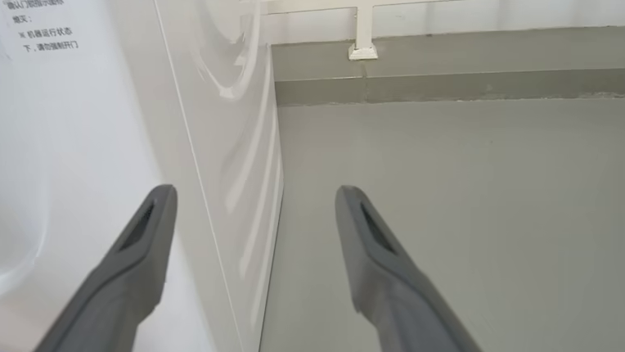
### Depth order question: does the printed Chinese notice at [35, 2] come after the washing machine at [87, 165] going away from the camera? Yes or no?
No

### Work out how far the surface at [316, 109] is from the camera's viewpoint.
About 111.5 cm

### In this picture, how far from the camera is the surface at [440, 126]?
About 101.9 cm

### Which has the lower depth value, the surface at [35, 41] or the surface at [307, 192]?
The surface at [35, 41]

### Depth check: is the surface at [515, 300] in front of the surface at [86, 310] from the camera's point of view? Yes or no?
No

### How far off is the surface at [35, 41] from the surface at [307, 192]?
About 67.8 cm

### From the camera, how far is the surface at [532, 191]?
About 82.5 cm

